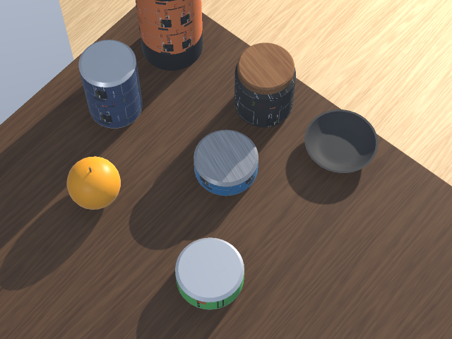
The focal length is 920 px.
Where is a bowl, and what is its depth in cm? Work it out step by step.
Location: (341, 141)
Edge pixels: (304, 141), (377, 141)
Span in the image = 377 - 304 = 73 px
True span ≈ 9.7 cm
Distance = focal length * true span / span in the image = 920 * 9.7 / 73 = 122.2 cm
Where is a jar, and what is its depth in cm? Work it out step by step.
Location: (264, 85)
Edge pixels: (265, 42), (265, 126)
Span in the image = 126 - 42 = 84 px
True span ≈ 11.5 cm
Distance = focal length * true span / span in the image = 920 * 11.5 / 84 = 126.0 cm
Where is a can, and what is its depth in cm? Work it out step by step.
Location: (210, 273)
Edge pixels: (209, 238), (209, 308)
Span in the image = 308 - 238 = 70 px
True span ≈ 8.7 cm
Distance = focal length * true span / span in the image = 920 * 8.7 / 70 = 114.3 cm
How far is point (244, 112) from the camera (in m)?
1.241
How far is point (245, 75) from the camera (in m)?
1.186
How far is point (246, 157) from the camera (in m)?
1.200
